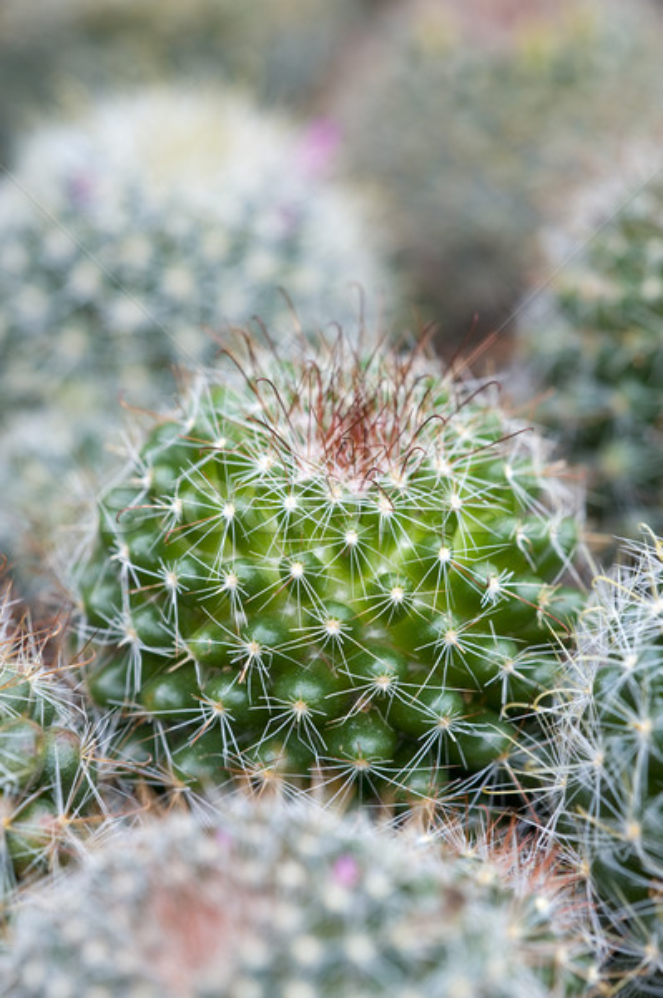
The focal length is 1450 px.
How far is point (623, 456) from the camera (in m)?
0.230
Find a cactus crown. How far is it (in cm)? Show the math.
Pixel: (334, 573)
Opposite edges: (85, 612), (574, 533)
Size in the image = sqrt((574 - 85)^2 + (612 - 533)^2) = 495 px
Real size ≈ 6.0 cm
Distance = focal length * real size / size in the image = 1450 * 6.0 / 495 = 17.6 cm
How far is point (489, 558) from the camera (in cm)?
17.6
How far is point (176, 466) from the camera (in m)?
0.184
